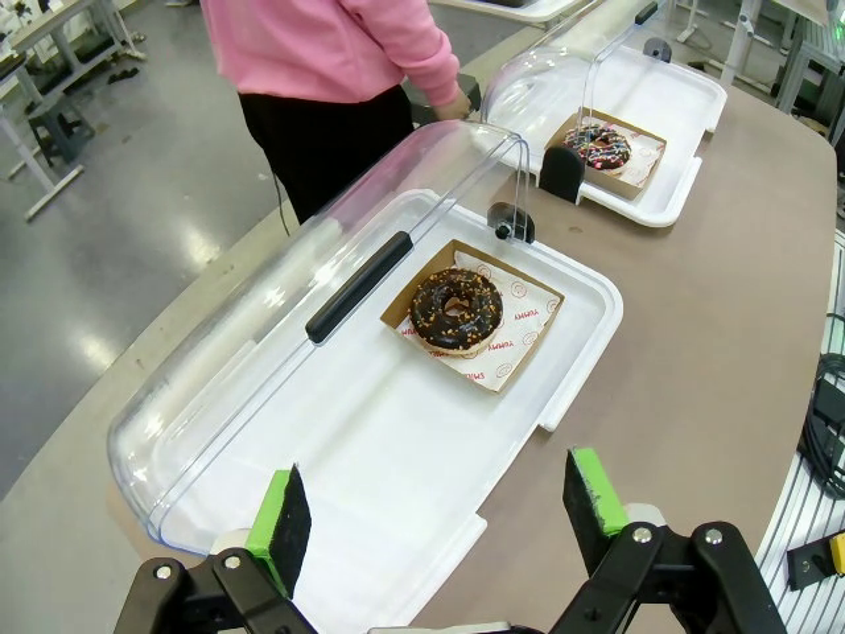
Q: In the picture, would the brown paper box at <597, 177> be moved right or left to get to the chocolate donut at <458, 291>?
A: Left.
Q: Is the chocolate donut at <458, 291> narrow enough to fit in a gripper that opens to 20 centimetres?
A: Yes.
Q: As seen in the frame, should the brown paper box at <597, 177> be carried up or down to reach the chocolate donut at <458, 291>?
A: Down.
